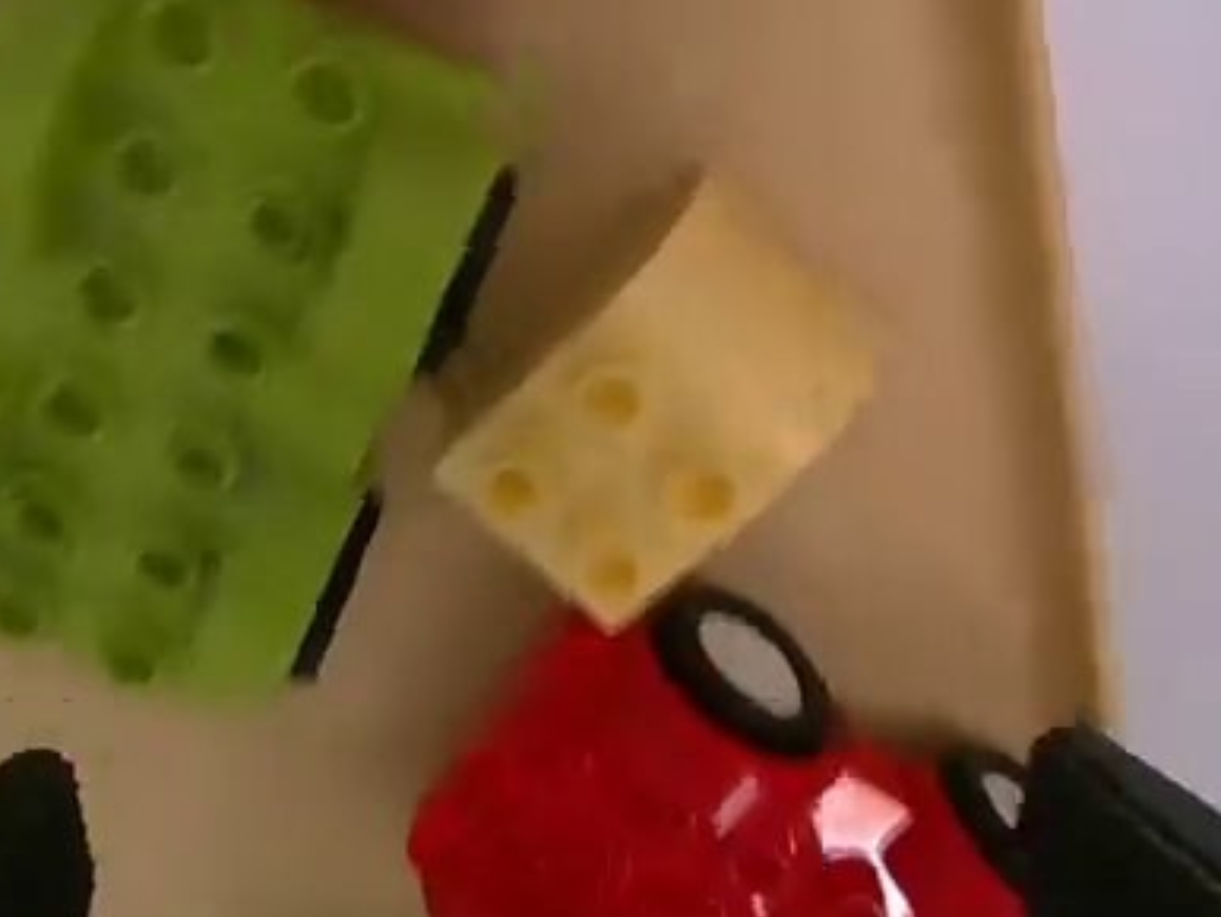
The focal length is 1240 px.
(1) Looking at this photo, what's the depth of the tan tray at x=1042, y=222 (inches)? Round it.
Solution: 6 inches
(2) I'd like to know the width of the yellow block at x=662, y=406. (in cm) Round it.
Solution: 3 centimetres
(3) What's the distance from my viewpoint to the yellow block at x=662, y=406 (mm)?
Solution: 142 millimetres
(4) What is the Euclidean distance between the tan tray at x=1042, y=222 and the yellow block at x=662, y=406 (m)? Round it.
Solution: 0.05 metres
